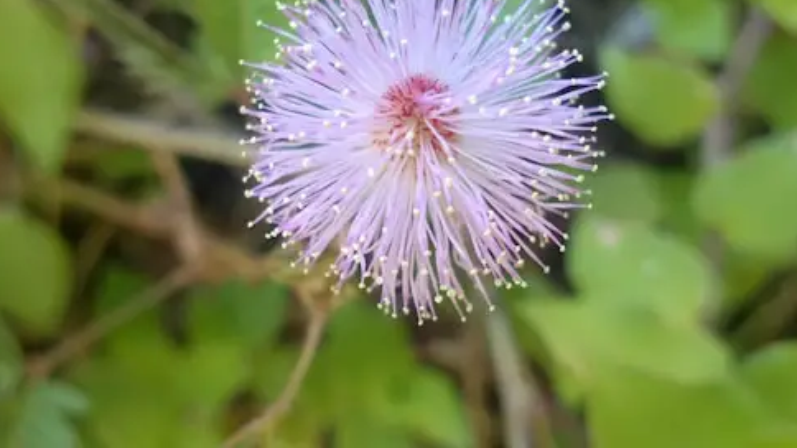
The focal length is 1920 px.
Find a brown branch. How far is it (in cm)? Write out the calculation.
Pixel: (111, 323)
Edges: (30, 374), (195, 269)
Size in pixels = sqrt((195 - 30)^2 + (374 - 269)^2) = 196 px
Real size: about 1.2 cm
Depth = focal length * real size / size in pixels = 1920 * 1.2 / 196 = 11.8 cm
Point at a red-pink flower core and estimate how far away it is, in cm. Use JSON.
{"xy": [415, 116], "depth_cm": 9.4}
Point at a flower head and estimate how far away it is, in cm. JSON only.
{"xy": [419, 129], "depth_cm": 9.4}
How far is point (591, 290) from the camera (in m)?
0.11
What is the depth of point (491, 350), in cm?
12.2
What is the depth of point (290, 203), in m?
0.09
